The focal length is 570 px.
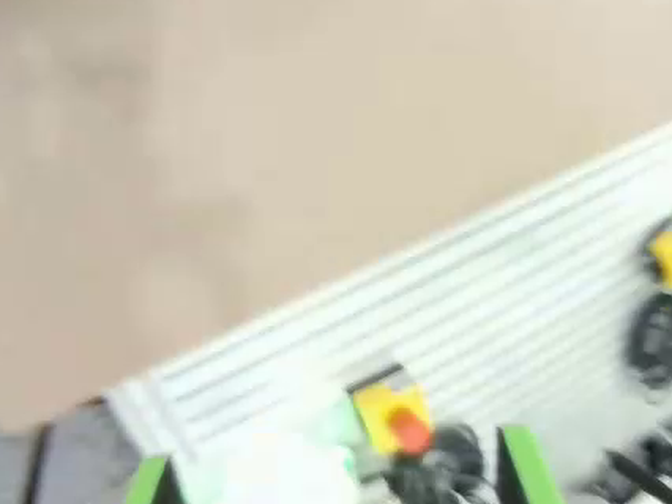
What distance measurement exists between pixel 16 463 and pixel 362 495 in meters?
1.143

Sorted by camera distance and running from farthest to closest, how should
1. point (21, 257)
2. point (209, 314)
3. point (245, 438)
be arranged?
point (245, 438) > point (209, 314) > point (21, 257)

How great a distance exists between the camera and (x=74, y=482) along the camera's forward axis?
135.9 cm

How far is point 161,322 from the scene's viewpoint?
431 mm

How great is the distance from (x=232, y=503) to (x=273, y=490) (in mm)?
53

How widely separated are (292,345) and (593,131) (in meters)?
0.394

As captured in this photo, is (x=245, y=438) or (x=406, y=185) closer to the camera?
(x=406, y=185)

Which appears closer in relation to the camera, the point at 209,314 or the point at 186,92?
the point at 186,92

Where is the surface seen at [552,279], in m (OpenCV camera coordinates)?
(0.291, 0.034, 0.730)

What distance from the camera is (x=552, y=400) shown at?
797 mm

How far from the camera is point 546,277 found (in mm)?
726

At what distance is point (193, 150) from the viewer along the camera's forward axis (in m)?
0.407

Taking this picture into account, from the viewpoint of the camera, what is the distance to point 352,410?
0.669 metres

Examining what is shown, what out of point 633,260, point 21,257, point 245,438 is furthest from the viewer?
point 633,260

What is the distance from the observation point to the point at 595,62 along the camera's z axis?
50.3 cm

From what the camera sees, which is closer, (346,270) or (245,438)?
(346,270)

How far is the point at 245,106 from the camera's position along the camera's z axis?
1.347ft

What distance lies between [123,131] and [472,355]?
1.692 ft

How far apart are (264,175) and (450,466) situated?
0.504 metres

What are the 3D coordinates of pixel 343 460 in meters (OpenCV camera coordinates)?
(0.009, 0.248, 0.649)

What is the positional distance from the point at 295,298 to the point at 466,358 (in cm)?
33.6

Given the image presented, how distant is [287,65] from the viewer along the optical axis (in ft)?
1.353

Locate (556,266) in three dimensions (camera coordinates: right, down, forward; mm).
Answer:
(294, 17, 726)
